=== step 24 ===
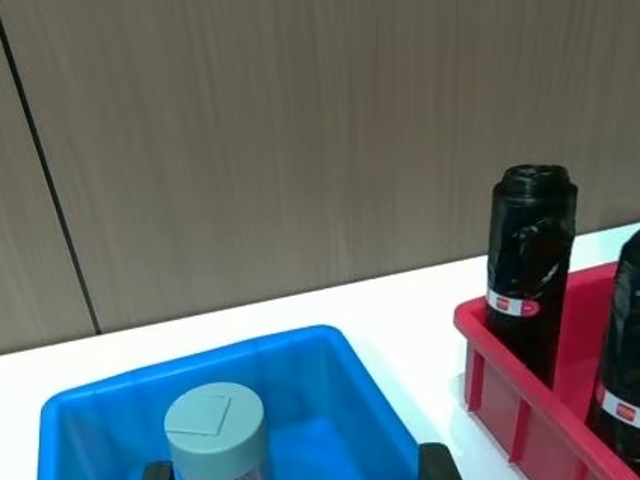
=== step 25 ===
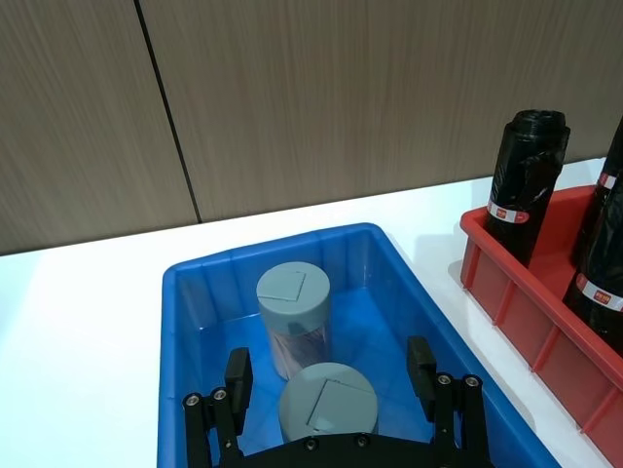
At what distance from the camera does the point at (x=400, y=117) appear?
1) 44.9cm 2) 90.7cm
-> 1
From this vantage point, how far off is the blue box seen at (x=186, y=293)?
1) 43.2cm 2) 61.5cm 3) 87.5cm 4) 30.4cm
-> 4
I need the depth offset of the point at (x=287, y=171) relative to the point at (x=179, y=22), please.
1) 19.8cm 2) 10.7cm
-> 2
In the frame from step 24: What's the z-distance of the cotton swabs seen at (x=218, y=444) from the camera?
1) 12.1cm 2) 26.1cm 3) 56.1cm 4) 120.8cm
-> 2
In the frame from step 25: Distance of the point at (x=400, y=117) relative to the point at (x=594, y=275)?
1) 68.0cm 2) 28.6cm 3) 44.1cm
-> 2
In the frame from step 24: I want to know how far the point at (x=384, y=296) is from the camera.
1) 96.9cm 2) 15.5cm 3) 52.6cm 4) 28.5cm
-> 3
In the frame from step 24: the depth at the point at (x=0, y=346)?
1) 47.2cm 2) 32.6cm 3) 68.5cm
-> 1
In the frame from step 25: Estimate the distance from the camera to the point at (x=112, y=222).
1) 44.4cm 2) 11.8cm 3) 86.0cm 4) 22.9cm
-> 1
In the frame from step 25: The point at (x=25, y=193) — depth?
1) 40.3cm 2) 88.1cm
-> 1
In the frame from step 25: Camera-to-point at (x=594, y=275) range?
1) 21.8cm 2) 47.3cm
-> 1
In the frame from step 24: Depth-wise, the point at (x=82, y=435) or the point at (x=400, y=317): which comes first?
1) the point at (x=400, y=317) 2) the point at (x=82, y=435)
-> 2
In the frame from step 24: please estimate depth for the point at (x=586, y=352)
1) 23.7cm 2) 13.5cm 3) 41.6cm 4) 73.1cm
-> 3
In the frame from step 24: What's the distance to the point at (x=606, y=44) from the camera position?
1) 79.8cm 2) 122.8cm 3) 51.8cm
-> 3
